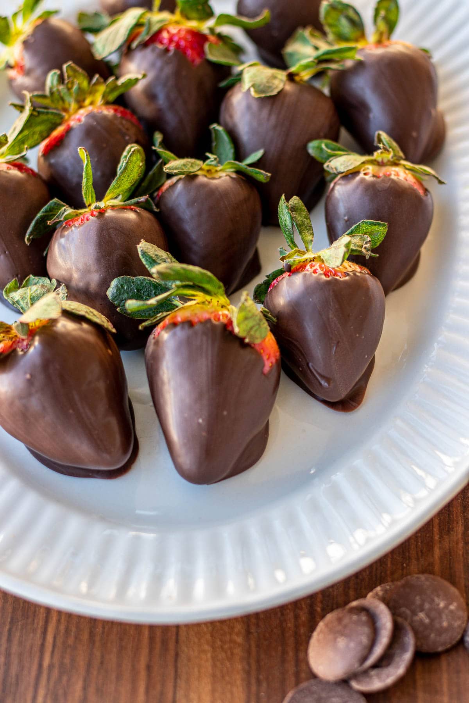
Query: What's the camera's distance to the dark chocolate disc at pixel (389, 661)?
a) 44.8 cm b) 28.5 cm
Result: b)
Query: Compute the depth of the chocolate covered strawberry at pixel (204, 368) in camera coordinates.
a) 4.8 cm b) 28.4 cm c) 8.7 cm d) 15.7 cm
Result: b)
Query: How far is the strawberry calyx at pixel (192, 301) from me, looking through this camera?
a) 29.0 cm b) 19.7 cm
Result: a)
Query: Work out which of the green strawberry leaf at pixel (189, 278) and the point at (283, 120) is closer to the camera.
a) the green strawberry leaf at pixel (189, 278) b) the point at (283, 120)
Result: a)
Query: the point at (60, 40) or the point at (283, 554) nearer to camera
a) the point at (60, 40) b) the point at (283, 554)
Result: b)
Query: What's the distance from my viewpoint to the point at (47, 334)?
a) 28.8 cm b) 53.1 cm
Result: a)
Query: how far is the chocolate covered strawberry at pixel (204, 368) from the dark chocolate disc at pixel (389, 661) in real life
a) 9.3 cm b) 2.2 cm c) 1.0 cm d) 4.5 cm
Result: a)
